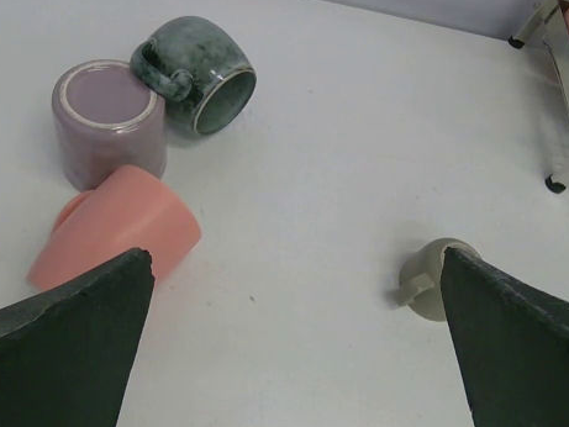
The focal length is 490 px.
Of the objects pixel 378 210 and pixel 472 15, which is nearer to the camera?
pixel 378 210

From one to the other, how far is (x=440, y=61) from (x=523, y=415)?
0.61m

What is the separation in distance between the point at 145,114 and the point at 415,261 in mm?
255

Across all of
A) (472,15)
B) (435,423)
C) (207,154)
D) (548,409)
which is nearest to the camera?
(548,409)

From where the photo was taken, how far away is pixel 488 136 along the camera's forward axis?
1.879 ft

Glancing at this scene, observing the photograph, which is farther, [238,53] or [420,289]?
[238,53]

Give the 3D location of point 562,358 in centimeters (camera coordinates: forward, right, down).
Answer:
(7.9, 4.6, 2.4)

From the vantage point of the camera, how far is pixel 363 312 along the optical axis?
419 mm

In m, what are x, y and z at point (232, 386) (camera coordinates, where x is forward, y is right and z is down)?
(0.364, -0.038, 0.129)

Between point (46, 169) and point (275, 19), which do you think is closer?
point (46, 169)

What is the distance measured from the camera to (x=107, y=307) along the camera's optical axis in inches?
4.57

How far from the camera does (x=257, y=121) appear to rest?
1.647 feet

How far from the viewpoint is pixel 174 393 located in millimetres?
353

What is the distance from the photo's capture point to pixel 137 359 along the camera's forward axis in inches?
14.12

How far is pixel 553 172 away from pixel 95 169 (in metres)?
0.51

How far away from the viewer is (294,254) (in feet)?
1.42

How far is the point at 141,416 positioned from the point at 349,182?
281 millimetres

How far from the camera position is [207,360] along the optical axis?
14.57 inches

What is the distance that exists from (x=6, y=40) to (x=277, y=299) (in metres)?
0.38

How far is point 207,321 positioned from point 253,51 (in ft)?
1.06

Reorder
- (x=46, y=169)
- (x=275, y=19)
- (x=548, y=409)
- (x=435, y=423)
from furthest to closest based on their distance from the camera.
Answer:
1. (x=275, y=19)
2. (x=46, y=169)
3. (x=435, y=423)
4. (x=548, y=409)

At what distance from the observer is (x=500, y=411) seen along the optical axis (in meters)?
0.10

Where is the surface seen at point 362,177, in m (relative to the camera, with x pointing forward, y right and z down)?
(0.496, 0.080, -0.038)
